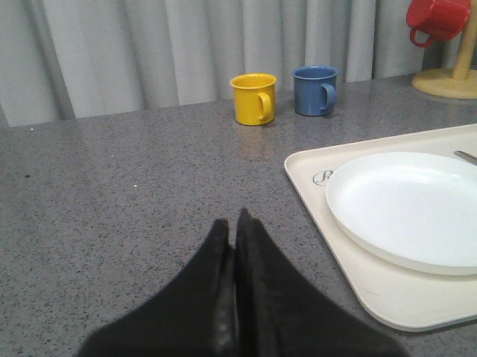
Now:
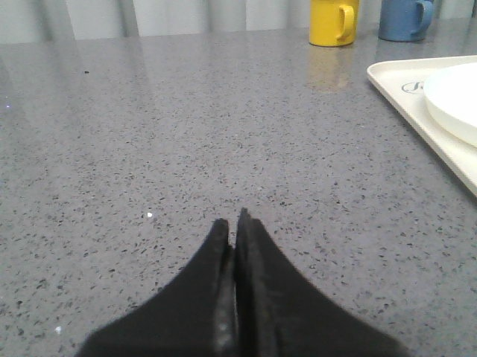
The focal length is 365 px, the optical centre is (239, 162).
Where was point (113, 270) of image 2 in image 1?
out of view
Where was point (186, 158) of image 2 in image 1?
[133, 287]
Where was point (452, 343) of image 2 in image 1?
out of view
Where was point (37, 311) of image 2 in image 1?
out of view
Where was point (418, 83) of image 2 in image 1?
[326, 172]
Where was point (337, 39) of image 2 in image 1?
[260, 120]
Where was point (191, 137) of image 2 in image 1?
[136, 258]
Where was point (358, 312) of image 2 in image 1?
out of view
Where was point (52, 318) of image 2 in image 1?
out of view
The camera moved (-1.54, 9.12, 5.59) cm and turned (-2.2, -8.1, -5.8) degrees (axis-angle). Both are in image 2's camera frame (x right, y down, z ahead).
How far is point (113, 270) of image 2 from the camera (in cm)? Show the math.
Match in image 1: out of view, so can't triangulate
Estimated depth ≈ 18.4 cm
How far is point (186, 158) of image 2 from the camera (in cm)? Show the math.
Match in image 1: (133, 287)
Lens distortion: small
Without the rotation = (133, 287) rotated by (2.2, 8.1, 5.8) degrees = (177, 260)
Parallax in y = 260 − 158 = 102 px
Pixels from centre = 260 − 162 = 98 px
Depth = (focal length × move down − pixels from centre × move ahead) / parallax = (365 × 9.12 − 98 × 5.59) / 102 = (3328.8 − 547.82) / 102 = 2780.98 / 102 = 27.3 cm
